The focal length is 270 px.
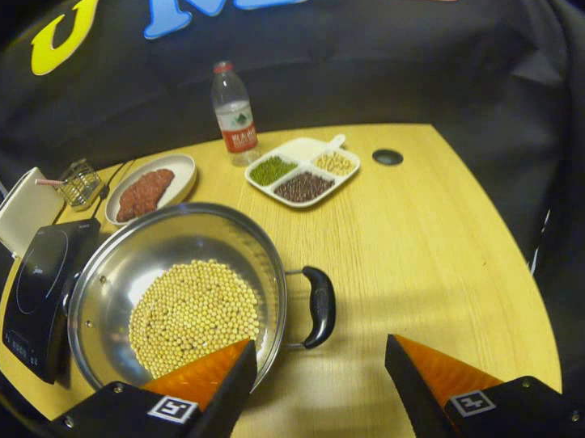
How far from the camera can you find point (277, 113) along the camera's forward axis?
521 mm

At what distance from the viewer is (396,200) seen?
1.153 ft

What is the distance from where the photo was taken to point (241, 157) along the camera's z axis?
46.6 centimetres

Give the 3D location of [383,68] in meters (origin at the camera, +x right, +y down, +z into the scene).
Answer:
(0.171, -0.349, 0.413)

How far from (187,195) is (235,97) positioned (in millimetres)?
215

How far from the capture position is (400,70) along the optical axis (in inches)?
16.11

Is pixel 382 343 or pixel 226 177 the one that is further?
pixel 226 177

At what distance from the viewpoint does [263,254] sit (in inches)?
9.71

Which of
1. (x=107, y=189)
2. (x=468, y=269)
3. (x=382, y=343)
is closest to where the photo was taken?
(x=382, y=343)

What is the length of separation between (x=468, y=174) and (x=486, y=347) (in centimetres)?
32.4

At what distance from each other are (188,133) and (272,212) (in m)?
0.375

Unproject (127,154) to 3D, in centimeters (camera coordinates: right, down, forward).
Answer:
(-46.3, -21.1, 59.5)

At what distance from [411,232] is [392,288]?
94 mm

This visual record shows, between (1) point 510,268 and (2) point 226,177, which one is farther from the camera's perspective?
(2) point 226,177

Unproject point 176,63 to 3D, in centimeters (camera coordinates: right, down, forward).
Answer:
(-25.4, -38.1, 41.5)

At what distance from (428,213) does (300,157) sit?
24.1 centimetres

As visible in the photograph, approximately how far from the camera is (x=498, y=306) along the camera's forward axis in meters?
0.204

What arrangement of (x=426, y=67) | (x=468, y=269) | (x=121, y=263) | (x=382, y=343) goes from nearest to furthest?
1. (x=382, y=343)
2. (x=468, y=269)
3. (x=121, y=263)
4. (x=426, y=67)

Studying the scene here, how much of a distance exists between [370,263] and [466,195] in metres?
0.211

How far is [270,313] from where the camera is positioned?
22.9 cm

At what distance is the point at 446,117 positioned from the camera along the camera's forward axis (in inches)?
18.58

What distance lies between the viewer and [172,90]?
47.1cm

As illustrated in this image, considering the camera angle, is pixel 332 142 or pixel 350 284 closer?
pixel 350 284
